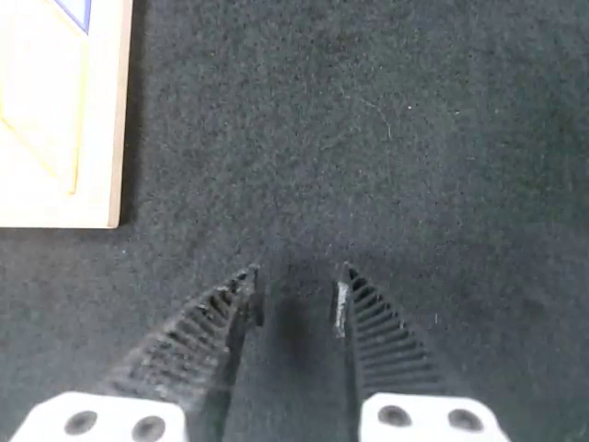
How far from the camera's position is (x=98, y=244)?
0.143m

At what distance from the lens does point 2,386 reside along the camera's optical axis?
139mm

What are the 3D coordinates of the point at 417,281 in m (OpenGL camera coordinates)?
(0.040, -0.021, -0.145)

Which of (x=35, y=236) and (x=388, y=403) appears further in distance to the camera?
(x=35, y=236)

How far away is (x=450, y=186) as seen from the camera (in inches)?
5.75

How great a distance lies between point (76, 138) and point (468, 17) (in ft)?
0.465

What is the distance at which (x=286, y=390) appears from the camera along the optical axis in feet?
0.467

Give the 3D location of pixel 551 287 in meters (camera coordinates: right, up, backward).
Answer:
(0.087, -0.023, -0.145)

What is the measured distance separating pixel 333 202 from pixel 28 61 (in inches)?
4.35

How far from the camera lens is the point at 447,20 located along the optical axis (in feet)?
0.491

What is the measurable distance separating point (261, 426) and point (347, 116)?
0.364ft

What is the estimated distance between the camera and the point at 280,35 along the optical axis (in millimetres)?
148

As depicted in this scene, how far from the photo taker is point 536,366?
143 mm

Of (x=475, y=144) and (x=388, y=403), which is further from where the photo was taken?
(x=475, y=144)

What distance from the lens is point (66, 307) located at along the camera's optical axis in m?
0.141

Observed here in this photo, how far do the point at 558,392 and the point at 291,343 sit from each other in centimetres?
9.3

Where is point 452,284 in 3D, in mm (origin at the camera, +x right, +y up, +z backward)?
(52, -22, -145)

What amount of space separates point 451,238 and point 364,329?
0.205 ft

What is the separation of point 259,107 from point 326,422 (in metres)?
0.111

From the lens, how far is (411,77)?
148 mm

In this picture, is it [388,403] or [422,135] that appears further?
[422,135]
